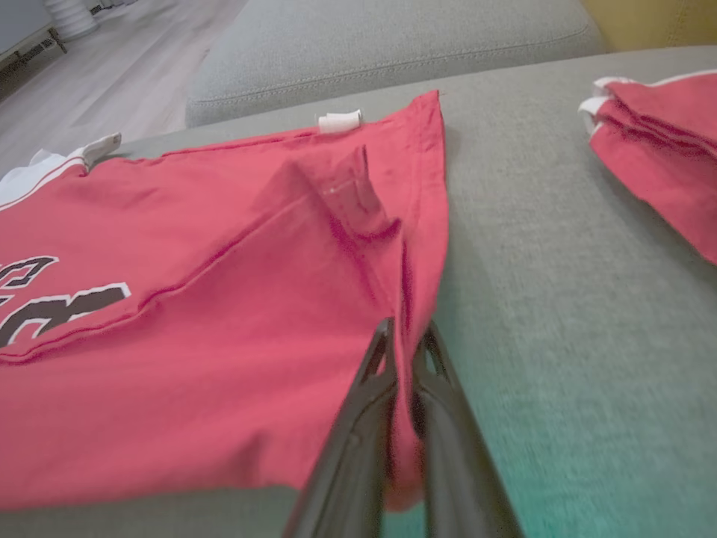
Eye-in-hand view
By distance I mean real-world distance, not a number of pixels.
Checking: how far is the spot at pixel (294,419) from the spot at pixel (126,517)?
About 7.0 centimetres.
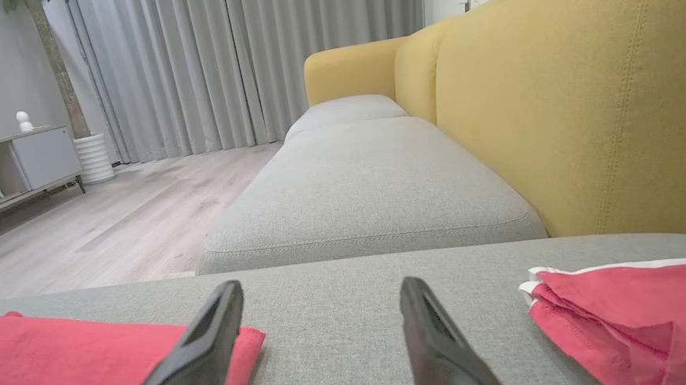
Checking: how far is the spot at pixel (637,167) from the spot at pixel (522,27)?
About 35.8 centimetres.
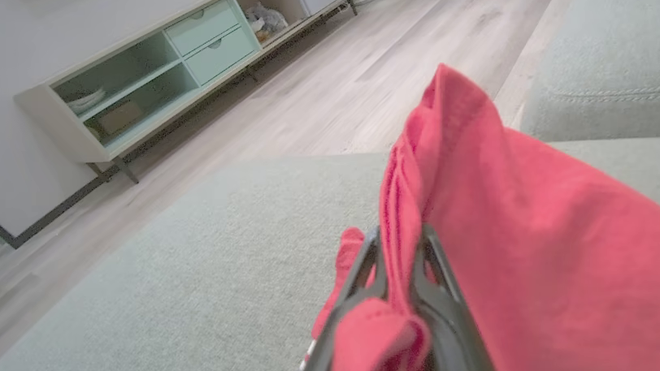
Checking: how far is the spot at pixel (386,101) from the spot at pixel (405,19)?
About 105.0 centimetres.
